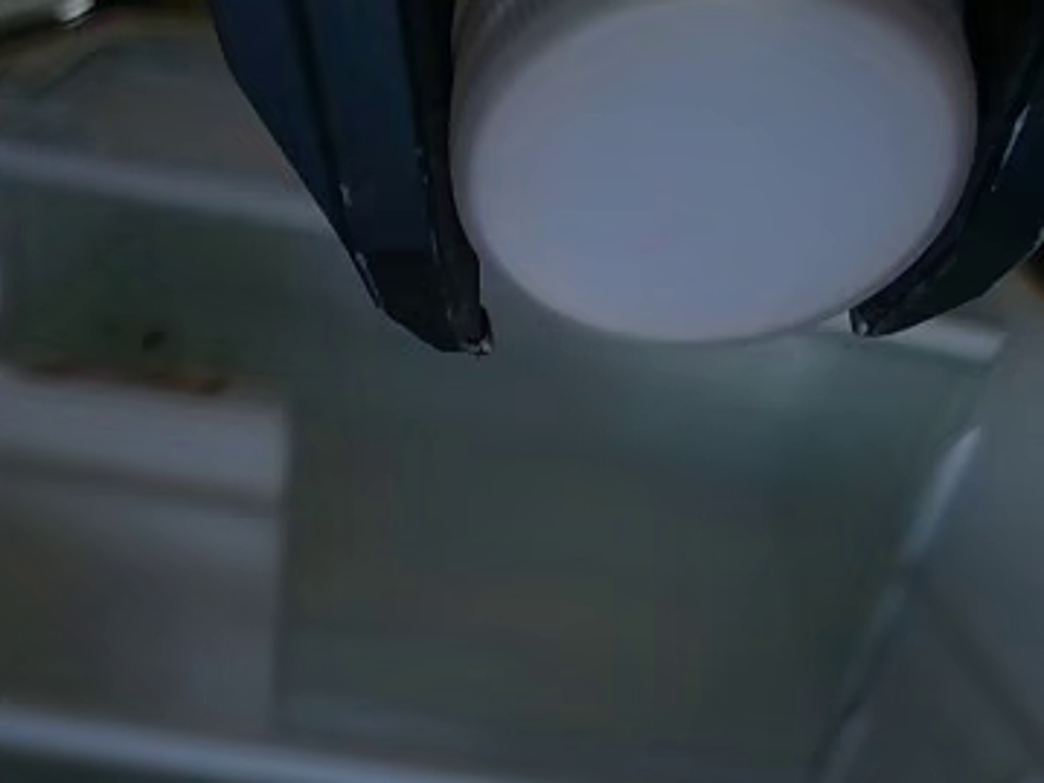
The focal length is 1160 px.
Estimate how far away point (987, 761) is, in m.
0.44
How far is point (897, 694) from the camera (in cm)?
51.2
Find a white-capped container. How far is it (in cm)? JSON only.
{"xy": [713, 106], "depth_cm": 7.1}
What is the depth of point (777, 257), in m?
0.08
